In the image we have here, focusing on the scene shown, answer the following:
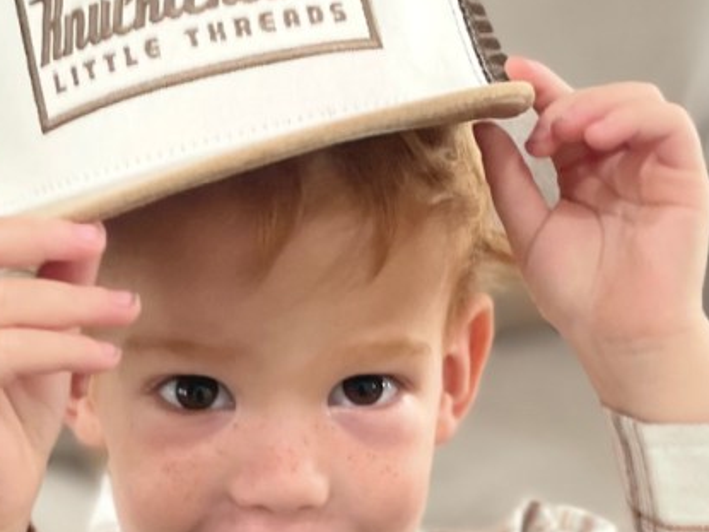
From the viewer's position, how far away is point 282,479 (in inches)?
17.2

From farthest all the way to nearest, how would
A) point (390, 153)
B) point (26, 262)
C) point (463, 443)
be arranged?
point (463, 443) → point (390, 153) → point (26, 262)

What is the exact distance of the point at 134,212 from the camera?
0.42 m

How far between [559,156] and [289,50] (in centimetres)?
11

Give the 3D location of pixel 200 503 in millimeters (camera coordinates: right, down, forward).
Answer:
(-46, 71, 450)

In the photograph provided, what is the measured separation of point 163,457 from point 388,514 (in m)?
0.07

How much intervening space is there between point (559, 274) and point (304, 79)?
4.5 inches

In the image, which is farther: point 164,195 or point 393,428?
point 393,428

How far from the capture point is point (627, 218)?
45 centimetres

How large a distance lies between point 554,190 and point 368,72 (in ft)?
0.31

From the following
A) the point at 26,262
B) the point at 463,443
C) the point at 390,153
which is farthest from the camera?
the point at 463,443

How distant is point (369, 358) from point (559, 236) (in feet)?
0.23

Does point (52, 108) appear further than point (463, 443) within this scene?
No

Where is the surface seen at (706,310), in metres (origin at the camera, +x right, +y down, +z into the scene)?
(0.11, 0.01, 0.47)

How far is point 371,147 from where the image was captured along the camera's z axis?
44 centimetres

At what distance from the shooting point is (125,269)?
434 millimetres

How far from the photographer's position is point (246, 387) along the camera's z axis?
0.45 metres

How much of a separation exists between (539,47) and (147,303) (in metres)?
0.33

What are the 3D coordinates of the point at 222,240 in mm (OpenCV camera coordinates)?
(-38, -7, 434)

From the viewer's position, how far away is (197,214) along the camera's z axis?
43cm

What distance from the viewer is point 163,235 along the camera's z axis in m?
0.43

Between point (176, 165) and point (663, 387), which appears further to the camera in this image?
point (663, 387)

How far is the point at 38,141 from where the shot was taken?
0.40 meters
